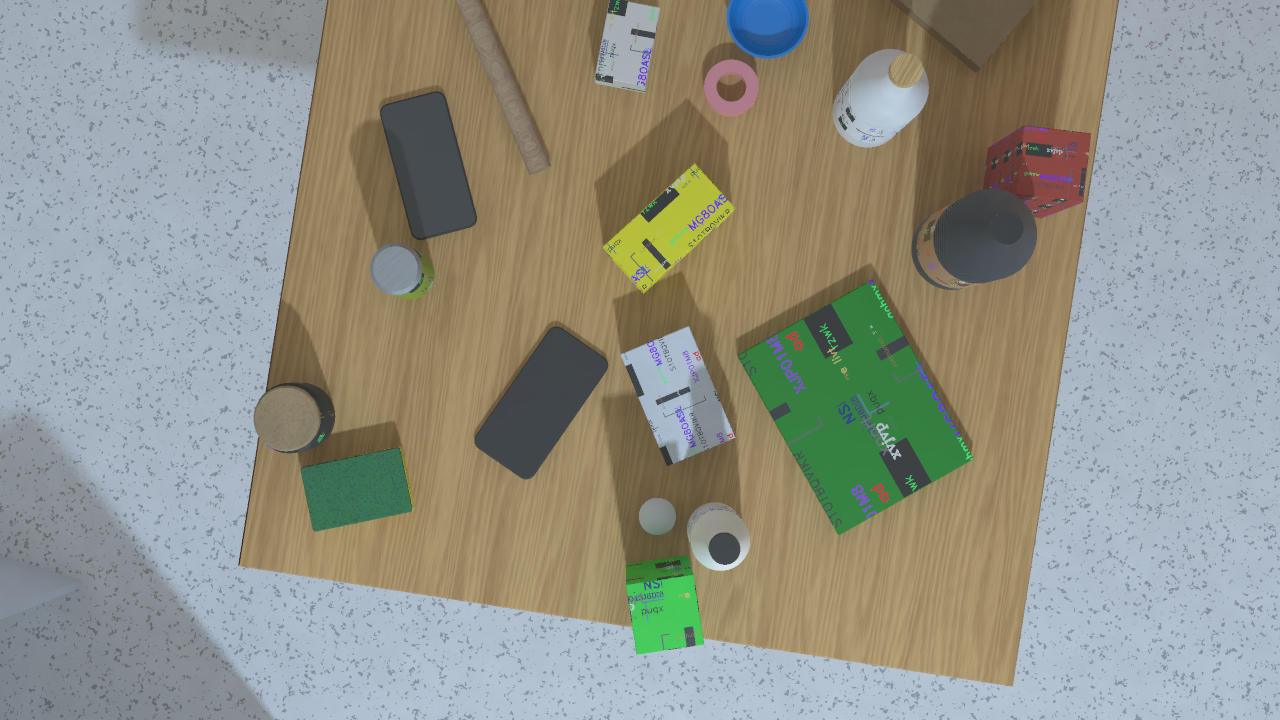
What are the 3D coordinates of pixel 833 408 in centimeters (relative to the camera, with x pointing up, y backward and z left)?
(-5.2, -209.8, -20.7)

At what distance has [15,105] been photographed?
3.065 metres

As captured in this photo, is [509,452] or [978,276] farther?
[509,452]

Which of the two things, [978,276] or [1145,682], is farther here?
[1145,682]

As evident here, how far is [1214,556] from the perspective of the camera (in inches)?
120.84

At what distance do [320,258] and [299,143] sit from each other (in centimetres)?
99.5

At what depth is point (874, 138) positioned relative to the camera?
203.9 centimetres

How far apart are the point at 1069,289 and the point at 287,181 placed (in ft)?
4.601

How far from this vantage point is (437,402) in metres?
2.116

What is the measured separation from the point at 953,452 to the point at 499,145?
58.9 centimetres

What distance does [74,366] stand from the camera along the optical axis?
120.58 inches

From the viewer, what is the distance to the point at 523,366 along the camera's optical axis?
2.110m

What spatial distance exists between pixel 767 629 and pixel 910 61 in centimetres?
65.0

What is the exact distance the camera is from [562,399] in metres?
2.108

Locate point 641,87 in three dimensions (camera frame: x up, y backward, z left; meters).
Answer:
(0.289, -2.082, -0.002)

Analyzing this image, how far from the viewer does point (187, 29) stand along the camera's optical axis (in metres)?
3.067

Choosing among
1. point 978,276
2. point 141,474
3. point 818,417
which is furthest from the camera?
point 141,474
